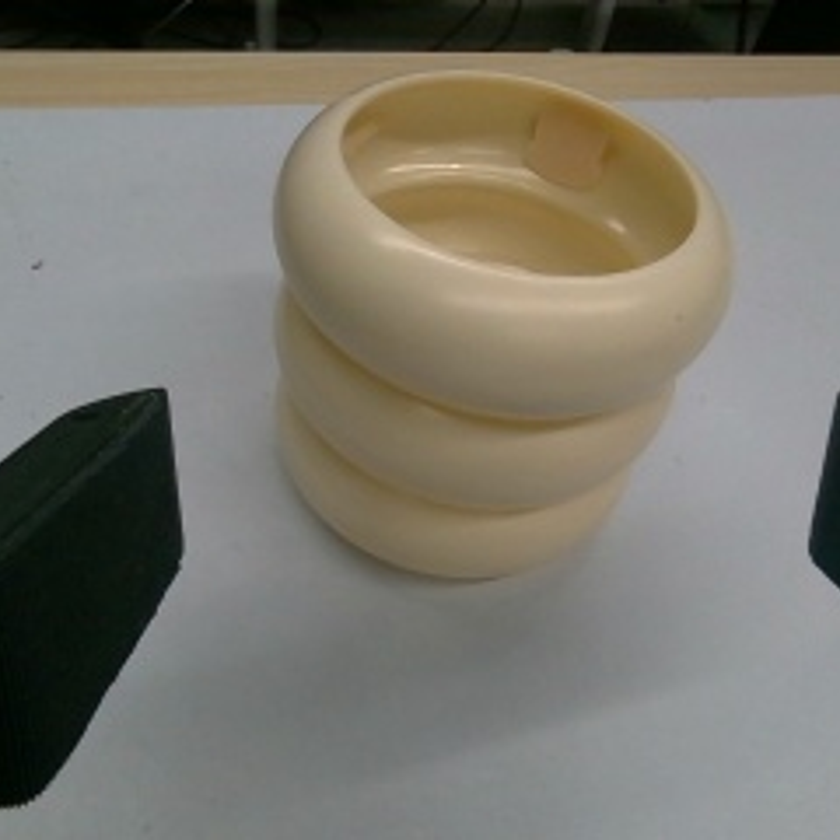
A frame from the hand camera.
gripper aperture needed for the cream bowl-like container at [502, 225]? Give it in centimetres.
9.3 centimetres

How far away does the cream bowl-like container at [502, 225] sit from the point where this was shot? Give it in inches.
8.5 inches

